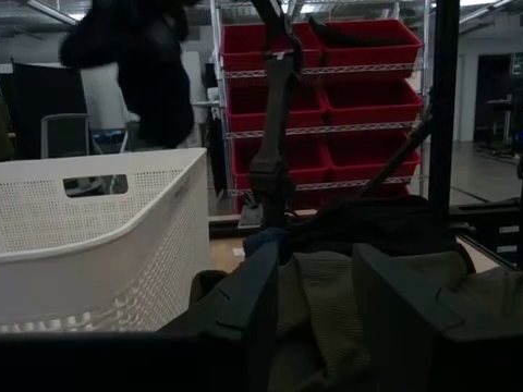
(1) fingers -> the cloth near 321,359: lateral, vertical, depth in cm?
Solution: right by 1.1 centimetres, down by 10.9 centimetres, forward by 7.1 centimetres
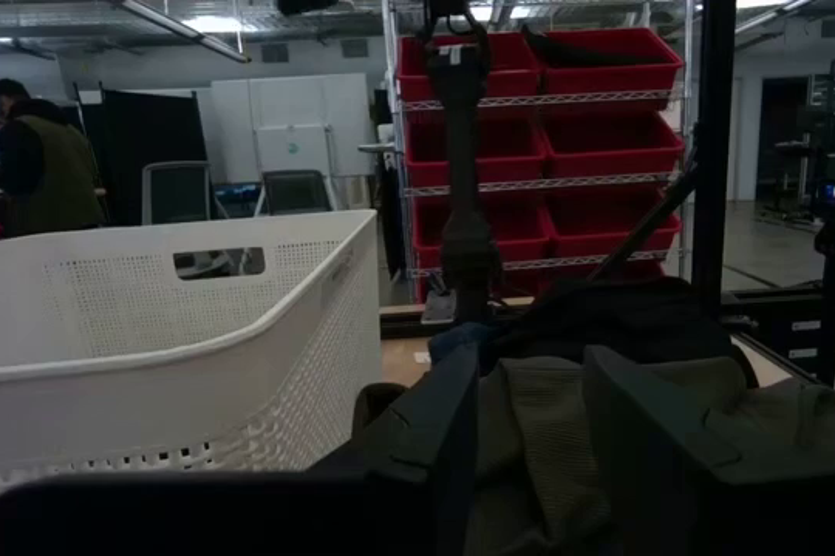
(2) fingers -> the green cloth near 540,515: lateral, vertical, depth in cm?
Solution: right by 1.1 centimetres, down by 10.9 centimetres, forward by 6.9 centimetres
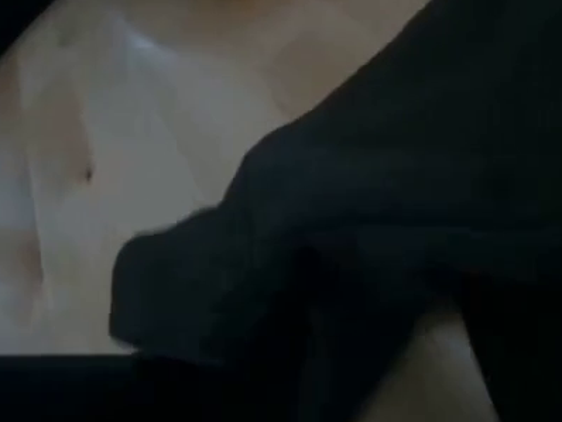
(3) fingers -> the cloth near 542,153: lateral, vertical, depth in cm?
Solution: right by 3.9 centimetres, up by 2.4 centimetres, forward by 1.2 centimetres
